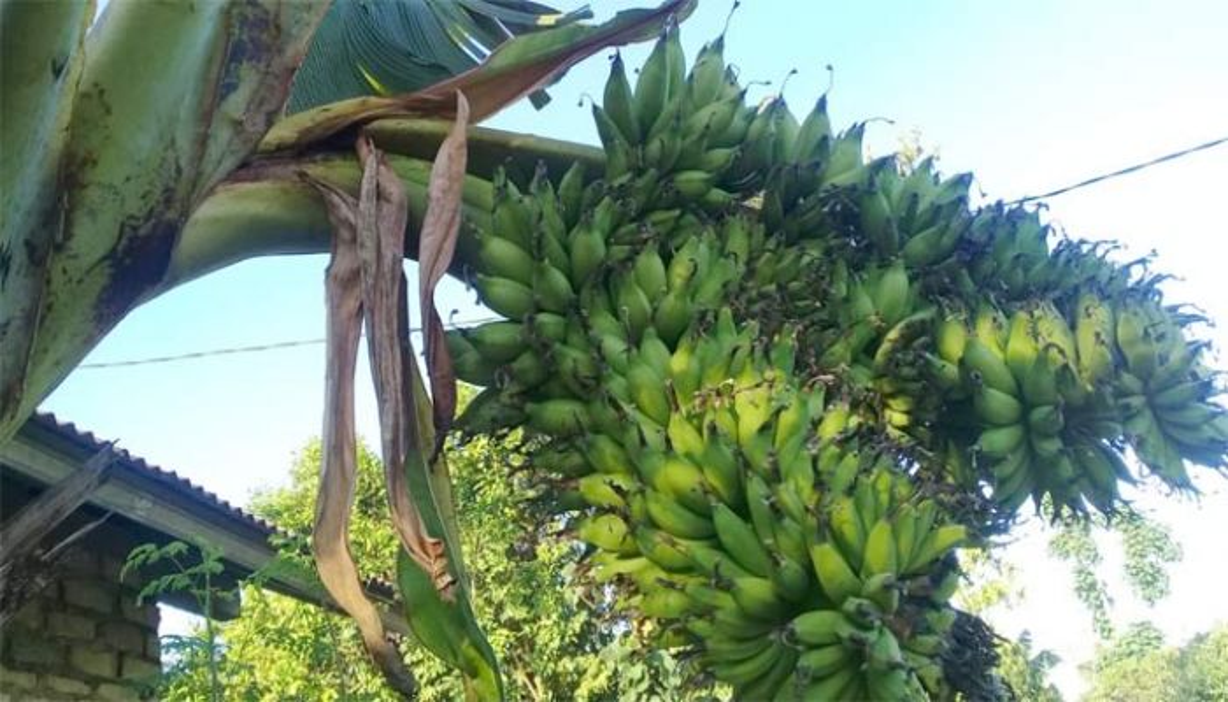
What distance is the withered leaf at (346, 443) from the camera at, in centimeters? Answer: 211 centimeters
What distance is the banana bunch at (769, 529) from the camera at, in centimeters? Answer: 194 centimeters
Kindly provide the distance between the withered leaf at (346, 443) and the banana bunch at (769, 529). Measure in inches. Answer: 20 inches
